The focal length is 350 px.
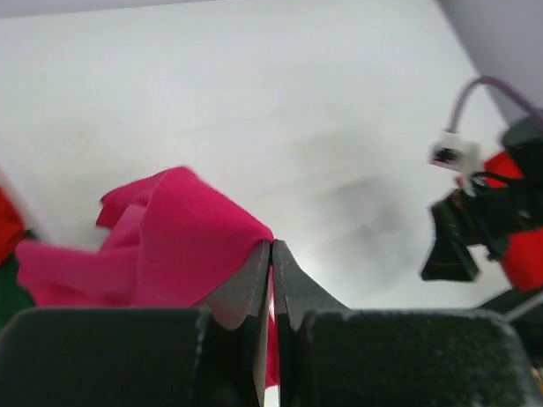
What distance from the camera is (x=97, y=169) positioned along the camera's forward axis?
0.497 metres

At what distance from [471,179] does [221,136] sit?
14.28 inches

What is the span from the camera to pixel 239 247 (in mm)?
148

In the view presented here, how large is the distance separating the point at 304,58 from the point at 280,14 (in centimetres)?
10.6

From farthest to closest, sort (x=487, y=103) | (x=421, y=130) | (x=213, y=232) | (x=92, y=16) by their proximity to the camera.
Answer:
1. (x=487, y=103)
2. (x=421, y=130)
3. (x=92, y=16)
4. (x=213, y=232)

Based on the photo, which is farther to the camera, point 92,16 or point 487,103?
point 487,103

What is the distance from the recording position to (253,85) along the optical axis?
0.607 m

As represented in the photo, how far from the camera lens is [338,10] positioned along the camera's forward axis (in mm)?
720

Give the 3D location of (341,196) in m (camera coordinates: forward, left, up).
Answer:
(0.588, -0.119, 0.013)

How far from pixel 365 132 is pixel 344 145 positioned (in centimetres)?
5.7

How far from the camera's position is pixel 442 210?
397 mm

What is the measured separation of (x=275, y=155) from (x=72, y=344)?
0.554 m

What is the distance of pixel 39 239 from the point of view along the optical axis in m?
0.428

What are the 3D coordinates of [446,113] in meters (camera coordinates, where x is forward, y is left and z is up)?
(0.714, -0.365, 0.188)

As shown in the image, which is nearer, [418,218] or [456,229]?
[456,229]

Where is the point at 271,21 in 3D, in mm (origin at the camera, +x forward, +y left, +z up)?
(662, 1, 348)

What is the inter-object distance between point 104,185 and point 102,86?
0.533 ft

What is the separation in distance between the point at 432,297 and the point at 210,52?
568mm

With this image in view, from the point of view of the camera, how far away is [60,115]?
50.6 centimetres

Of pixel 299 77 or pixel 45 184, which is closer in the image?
pixel 45 184

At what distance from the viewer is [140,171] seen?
1.681ft

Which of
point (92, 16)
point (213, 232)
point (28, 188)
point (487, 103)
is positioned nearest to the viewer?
point (213, 232)

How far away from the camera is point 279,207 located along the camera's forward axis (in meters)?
0.552
